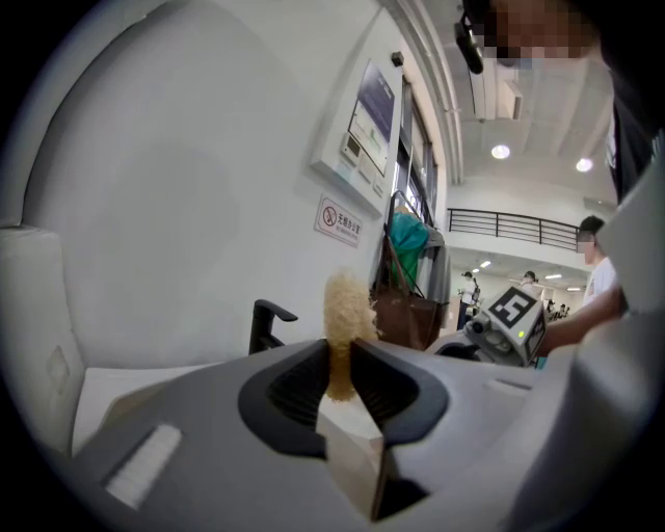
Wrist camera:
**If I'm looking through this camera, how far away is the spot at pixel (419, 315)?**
21.3 in

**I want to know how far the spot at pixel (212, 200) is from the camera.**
9.8 in

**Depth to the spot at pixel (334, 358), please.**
3.9 in

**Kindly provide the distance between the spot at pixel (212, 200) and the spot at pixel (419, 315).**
27.9 in

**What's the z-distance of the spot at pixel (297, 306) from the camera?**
18.3 in

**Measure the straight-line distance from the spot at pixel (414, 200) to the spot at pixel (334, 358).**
106.9 in

